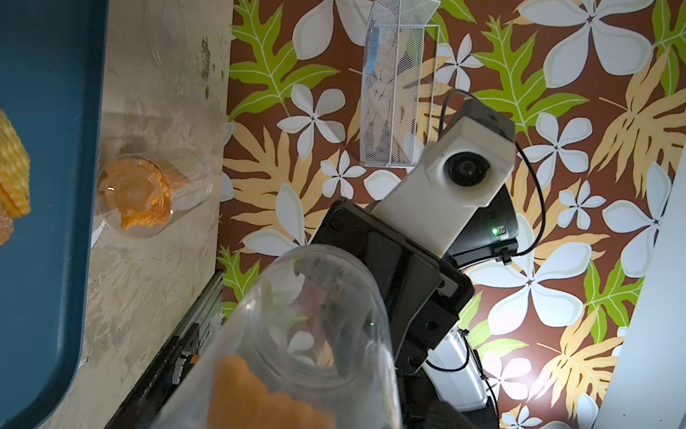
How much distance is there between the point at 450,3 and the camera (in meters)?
0.746

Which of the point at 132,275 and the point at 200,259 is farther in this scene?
the point at 200,259

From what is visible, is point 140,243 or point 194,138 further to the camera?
point 194,138

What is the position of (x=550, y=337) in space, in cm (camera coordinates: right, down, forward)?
(46.7, 26.7, 87.8)

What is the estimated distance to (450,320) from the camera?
0.776ft

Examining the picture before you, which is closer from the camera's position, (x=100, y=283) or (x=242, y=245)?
(x=100, y=283)

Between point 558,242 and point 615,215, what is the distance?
0.127 m

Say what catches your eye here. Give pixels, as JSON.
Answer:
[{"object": "orange cookie", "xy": [260, 425]}]

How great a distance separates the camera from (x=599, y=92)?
0.799m

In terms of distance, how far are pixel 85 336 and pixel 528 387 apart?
95.0 centimetres

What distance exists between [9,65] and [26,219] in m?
0.080

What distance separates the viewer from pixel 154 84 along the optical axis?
34.2cm

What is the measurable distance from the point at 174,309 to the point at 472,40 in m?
0.730

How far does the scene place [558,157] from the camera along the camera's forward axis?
81.0cm

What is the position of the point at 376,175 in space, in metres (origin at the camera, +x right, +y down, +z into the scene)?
(0.067, -0.077, 0.782)

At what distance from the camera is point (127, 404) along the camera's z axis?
13.99 inches

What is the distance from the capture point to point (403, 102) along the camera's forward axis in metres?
0.760

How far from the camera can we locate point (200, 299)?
63.6cm
